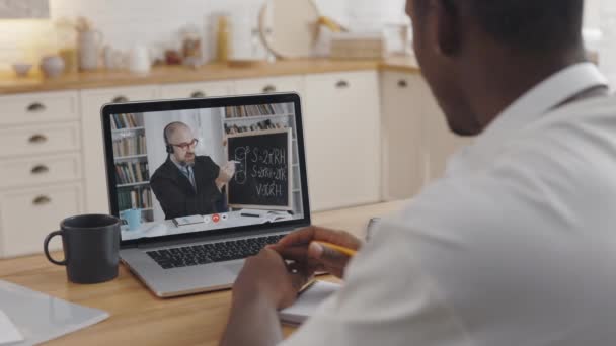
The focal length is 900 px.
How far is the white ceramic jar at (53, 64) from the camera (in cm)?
390.4
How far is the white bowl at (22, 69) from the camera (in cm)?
394.9
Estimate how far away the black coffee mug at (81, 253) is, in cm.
143.9
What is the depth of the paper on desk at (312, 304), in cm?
130.7
